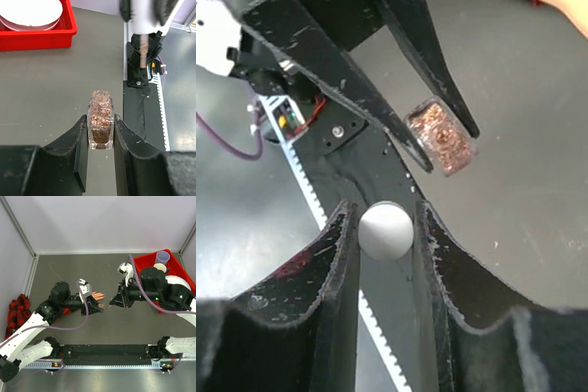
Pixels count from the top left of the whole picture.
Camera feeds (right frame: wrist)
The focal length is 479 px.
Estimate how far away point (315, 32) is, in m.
0.185
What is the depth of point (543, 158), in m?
0.476
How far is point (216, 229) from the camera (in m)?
0.639
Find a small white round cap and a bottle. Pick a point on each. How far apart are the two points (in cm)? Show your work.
Small white round cap: at (386, 229), depth ~ 12.7 cm
Bottle: at (441, 136), depth ~ 20.9 cm
Gap across the image ~ 3.3 cm
Depth gap = 20.9 - 12.7 = 8.2 cm
Total distance = sqrt(gap across the image**2 + depth gap**2) = sqrt(3.3**2 + 8.2**2) = 8.8 cm
